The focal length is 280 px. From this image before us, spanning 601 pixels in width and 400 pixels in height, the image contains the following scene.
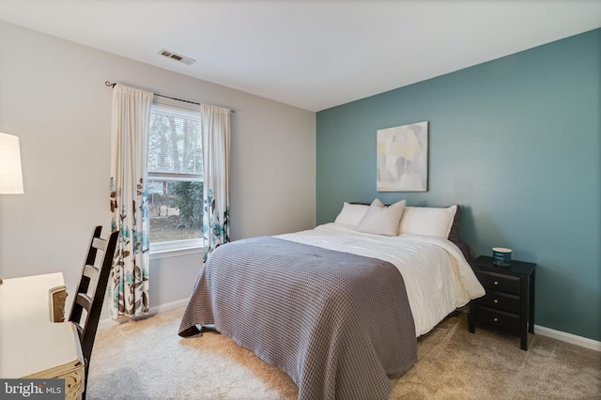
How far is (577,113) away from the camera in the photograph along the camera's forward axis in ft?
7.36

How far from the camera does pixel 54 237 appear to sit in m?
2.29

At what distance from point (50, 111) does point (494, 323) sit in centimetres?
406

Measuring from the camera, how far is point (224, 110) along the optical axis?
3227 mm

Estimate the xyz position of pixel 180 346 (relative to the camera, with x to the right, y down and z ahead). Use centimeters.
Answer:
(-95, 117, 218)

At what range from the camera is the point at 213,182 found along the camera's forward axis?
3148mm

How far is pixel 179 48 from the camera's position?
246 cm

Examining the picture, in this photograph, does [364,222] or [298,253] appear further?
[364,222]

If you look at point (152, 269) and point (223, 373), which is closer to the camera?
point (223, 373)

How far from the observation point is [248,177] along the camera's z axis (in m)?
3.60

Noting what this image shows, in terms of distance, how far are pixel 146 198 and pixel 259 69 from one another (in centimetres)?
175

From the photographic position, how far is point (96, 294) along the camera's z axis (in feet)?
3.62

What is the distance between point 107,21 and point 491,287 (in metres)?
3.70

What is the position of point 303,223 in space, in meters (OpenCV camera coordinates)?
(0.05, 0.38, 4.31)

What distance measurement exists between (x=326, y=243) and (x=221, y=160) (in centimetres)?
161

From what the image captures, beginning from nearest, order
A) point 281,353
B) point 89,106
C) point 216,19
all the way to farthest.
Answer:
point 281,353 < point 216,19 < point 89,106

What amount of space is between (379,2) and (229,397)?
2.67 meters

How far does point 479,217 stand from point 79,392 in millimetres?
3174

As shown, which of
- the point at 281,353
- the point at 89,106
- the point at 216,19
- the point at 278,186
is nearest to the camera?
the point at 281,353

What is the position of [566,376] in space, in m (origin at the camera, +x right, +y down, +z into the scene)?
(1.76, 1.16, 1.82)

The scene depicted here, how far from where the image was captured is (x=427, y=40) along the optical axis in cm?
231

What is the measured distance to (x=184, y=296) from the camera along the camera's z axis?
3.06 meters
